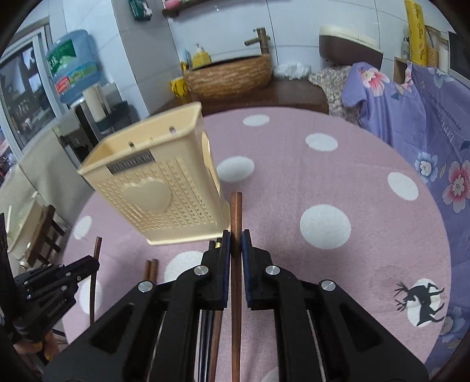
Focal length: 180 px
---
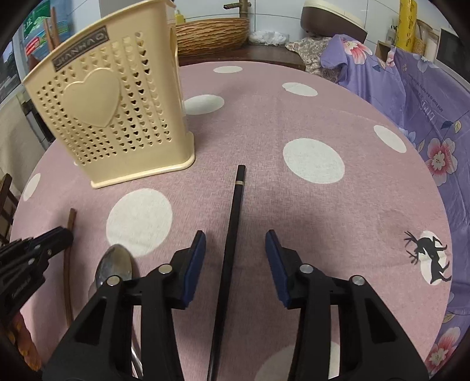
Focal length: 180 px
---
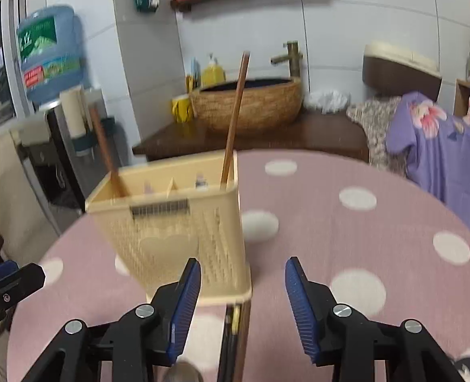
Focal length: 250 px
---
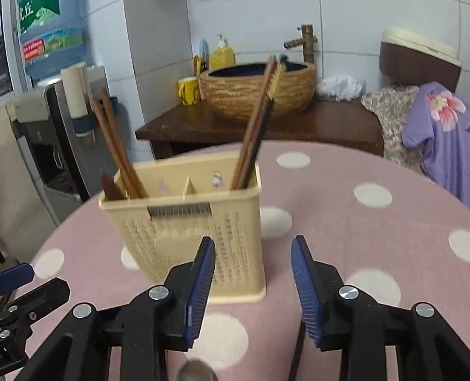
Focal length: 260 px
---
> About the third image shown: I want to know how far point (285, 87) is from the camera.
Maybe 26.6 inches.
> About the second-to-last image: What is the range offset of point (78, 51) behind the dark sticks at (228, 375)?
Roughly 21.6 inches farther from the camera.
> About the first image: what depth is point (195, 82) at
23.1 inches.
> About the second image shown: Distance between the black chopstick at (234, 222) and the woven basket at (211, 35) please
24.4 inches or so.
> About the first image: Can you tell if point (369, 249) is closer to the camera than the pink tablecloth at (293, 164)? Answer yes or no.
yes
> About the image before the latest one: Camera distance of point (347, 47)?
Looks like 31.7 inches.
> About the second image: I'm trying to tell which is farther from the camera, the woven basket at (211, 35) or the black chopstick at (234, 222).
Looks like the woven basket.
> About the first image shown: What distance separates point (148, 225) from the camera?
Looks like 8.4 inches.
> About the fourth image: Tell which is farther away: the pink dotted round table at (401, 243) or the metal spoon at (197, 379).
The pink dotted round table is farther.
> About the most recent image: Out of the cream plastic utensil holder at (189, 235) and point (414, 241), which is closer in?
The cream plastic utensil holder at (189, 235), by the look of it.
